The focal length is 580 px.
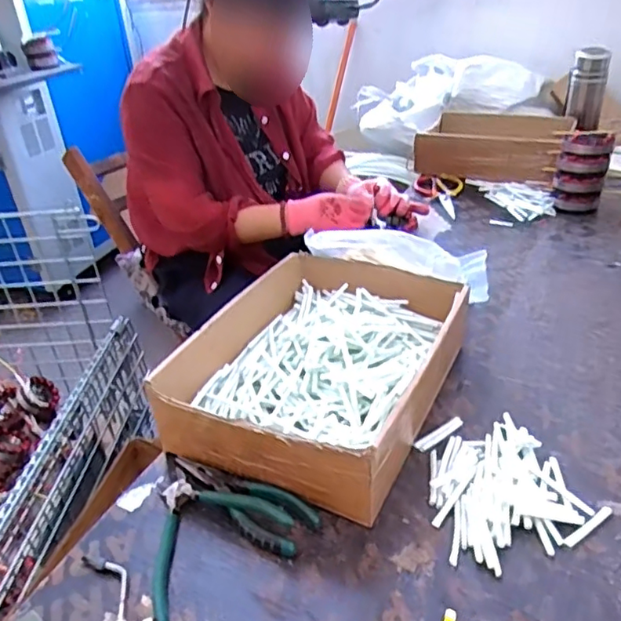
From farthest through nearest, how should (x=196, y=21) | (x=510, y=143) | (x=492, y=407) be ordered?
(x=510, y=143)
(x=196, y=21)
(x=492, y=407)

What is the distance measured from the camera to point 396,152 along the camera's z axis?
151.8 cm

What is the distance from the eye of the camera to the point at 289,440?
1.575 feet

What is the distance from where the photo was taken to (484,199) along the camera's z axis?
1.12 metres

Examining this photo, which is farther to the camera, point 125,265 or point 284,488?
point 125,265

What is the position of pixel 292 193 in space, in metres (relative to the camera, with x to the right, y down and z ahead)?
(-0.039, -0.246, 1.208)

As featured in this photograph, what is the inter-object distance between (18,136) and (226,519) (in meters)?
1.64

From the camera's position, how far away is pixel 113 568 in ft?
1.58

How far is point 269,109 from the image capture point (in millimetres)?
1099

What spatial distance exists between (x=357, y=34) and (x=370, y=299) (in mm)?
1466

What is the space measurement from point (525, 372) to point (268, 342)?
1.003ft

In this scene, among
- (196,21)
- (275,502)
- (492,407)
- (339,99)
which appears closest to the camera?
(275,502)

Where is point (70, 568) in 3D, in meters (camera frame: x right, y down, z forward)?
(-0.203, 0.218, 0.487)

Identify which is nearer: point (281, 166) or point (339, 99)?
point (281, 166)

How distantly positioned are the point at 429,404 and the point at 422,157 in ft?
2.46

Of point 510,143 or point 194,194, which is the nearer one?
point 194,194

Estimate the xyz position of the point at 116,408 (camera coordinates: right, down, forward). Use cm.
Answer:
(-39.9, 20.1, 118.5)

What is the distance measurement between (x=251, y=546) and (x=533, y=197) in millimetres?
881

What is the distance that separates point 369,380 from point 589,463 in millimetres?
226

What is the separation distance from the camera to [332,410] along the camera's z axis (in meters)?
0.60

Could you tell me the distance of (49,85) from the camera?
70.30 inches

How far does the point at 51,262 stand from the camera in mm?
1179

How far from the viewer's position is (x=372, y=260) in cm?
76.6
